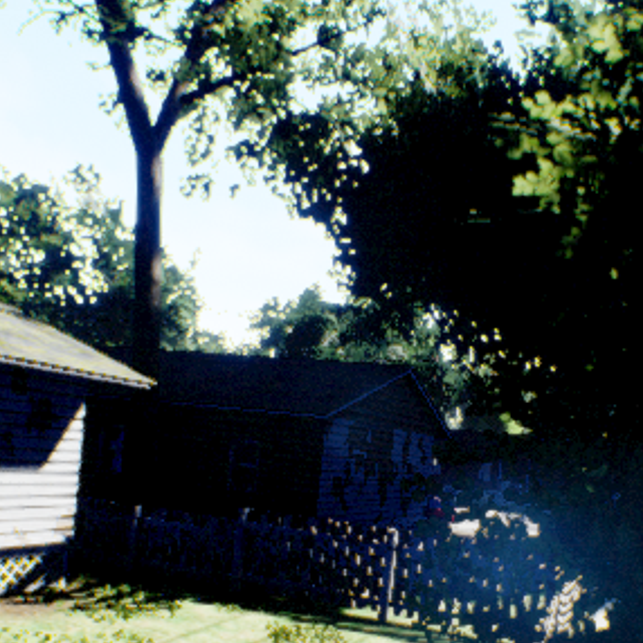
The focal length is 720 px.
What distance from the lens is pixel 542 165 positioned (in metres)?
5.54

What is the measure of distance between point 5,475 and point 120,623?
3.71 meters

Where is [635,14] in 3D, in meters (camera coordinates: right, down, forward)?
(1.95, -1.83, 4.67)

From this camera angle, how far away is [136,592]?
15315 millimetres

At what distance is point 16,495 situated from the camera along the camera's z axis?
47.9ft

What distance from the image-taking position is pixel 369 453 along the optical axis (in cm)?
2395

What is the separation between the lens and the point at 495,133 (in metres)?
26.9

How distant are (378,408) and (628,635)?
21267 mm

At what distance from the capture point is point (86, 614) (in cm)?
1330

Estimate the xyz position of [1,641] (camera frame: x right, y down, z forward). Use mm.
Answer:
(-4997, 5086, 11337)

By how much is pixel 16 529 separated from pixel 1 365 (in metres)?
3.18

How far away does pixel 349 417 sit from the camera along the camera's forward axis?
22.5 metres

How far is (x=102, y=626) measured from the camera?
1261 centimetres

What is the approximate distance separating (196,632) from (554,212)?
10.6 metres

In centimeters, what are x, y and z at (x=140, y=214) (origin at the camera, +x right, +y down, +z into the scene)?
(-466, -257, 2133)

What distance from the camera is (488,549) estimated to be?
399 centimetres
